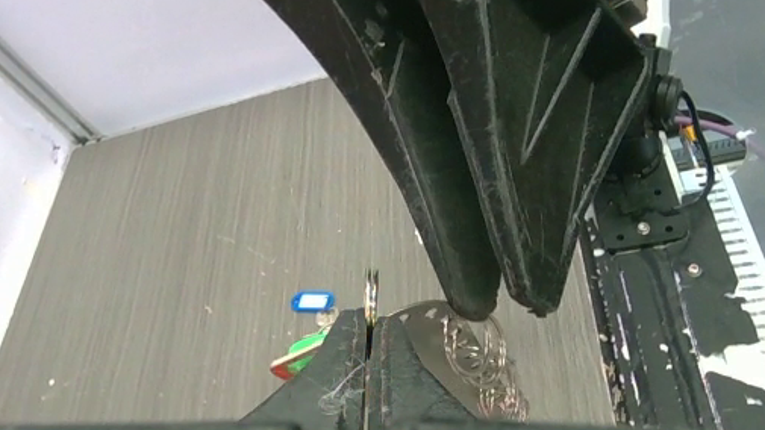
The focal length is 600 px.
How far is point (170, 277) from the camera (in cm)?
69.6
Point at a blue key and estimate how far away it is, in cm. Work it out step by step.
Location: (312, 300)
Edge pixels: (291, 302), (334, 302)
Span in the image = 334 - 291 = 43 px
Real span ≈ 4.6 cm
Depth = focal length × real span / span in the image = 600 × 4.6 / 43 = 64.2 cm
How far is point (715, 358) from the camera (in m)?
0.45
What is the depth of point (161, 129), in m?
0.86
